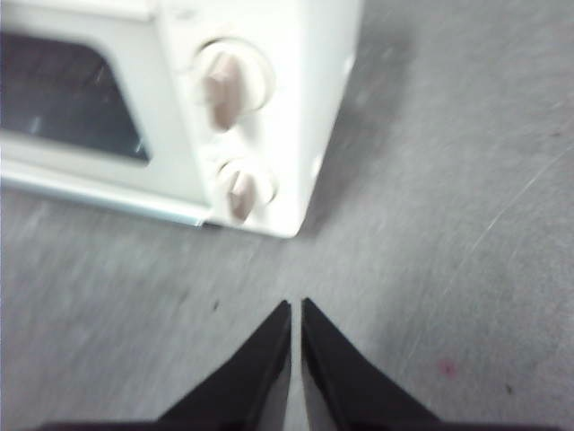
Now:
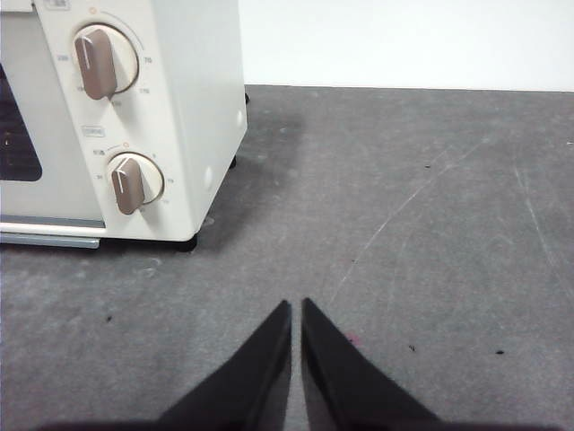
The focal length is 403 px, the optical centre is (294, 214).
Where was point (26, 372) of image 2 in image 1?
[149, 356]
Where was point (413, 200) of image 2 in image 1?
[532, 187]
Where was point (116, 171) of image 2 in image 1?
[231, 191]
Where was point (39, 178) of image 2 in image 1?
[148, 161]
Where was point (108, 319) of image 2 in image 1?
[215, 307]
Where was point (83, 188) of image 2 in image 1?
[191, 180]
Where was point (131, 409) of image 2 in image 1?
hidden
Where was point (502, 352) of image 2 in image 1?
out of view
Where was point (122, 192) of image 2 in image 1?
[235, 208]
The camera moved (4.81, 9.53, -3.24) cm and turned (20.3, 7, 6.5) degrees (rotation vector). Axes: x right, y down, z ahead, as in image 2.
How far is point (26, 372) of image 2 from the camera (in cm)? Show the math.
In image 1: (149, 356)
Lens distortion: small
Corrected for the turn = (149, 356) rotated by (-20.3, -7, -6.5) degrees = (78, 591)
Shift in y = 591 - 372 = 219 px
Pixels from centre = 591 - 214 = 377 px
Depth = (focal length * move down - pixels from centre * move ahead) / shift = (403 * 9.53 - 377 * (-3.24)) / 219 = (3840.59 - (-1221.48)) / 219 = 5062.07 / 219 = 23.1 cm
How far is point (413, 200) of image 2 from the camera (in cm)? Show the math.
In image 1: (532, 187)
Lens distortion: small
Corrected for the turn = (532, 187) rotated by (-20.3, -7, -6.5) degrees = (479, 306)
Shift in y = 306 - 200 = 106 px
Pixels from centre = 306 - 214 = 92 px
Depth = (focal length * move down - pixels from centre * move ahead) / shift = (403 * 9.53 - 92 * (-3.24)) / 106 = (3840.59 - (-298.08)) / 106 = 4138.67 / 106 = 39.0 cm
